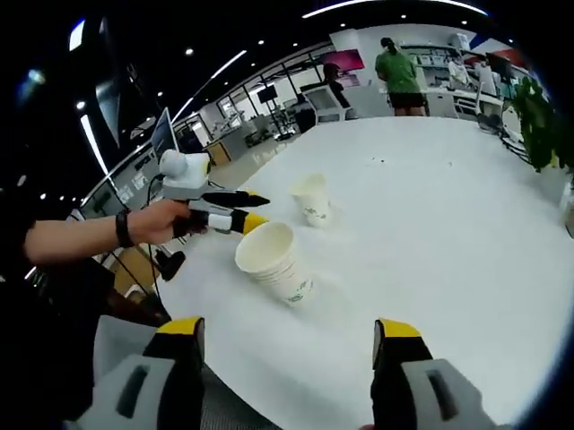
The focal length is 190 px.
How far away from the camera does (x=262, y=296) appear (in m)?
0.29

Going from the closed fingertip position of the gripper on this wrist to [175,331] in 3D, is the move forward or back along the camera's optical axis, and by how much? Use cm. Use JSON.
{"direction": "back", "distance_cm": 5.2}

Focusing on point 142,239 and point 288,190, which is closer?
point 142,239

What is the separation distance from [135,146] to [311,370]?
6342mm

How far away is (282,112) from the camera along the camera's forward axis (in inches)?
171.23

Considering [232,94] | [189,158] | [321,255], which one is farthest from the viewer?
[232,94]

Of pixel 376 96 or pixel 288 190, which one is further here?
pixel 376 96

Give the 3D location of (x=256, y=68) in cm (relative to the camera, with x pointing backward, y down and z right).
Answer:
(-380.3, -451.0, -88.4)

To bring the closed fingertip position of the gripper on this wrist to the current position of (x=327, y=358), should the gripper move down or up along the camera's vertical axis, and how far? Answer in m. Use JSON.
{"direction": "down", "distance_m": 0.100}

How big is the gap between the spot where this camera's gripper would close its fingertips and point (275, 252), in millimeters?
110

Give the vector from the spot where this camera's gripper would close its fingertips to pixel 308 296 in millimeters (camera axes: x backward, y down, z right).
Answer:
(-117, 38, 15)

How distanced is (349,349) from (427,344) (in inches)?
3.79

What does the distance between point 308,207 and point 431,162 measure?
37.2 centimetres

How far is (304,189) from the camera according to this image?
1.074 ft

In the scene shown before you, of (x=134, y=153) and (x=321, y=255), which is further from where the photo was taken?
(x=134, y=153)

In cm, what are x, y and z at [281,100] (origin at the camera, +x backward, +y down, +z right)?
(-450.3, -368.4, -21.0)

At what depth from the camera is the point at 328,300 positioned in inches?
9.61

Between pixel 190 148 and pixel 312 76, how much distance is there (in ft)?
13.67

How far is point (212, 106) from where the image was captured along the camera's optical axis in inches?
187.97

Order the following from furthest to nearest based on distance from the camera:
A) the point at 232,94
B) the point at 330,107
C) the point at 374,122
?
1. the point at 232,94
2. the point at 330,107
3. the point at 374,122

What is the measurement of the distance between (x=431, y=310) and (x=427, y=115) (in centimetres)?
275.8

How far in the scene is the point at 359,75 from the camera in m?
2.07

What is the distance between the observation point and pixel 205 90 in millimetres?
3937

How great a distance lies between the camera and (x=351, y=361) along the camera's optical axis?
16.9cm

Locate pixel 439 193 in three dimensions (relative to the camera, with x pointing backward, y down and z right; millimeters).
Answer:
(-289, -72, 309)

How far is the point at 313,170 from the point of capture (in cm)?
56.5

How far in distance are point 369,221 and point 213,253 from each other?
0.36 m
